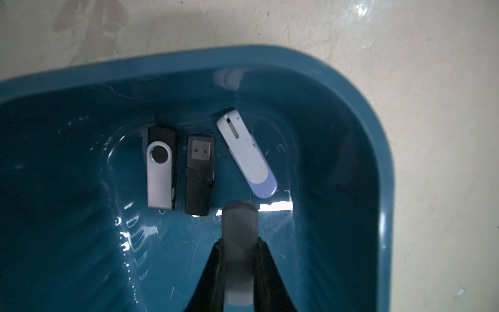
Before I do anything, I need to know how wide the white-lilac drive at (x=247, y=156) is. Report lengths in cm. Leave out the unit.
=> 1.7
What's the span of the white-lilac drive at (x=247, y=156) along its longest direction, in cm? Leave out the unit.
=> 5.8
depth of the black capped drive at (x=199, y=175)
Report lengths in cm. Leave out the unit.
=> 11.3
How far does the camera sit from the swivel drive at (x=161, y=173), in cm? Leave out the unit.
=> 11.3
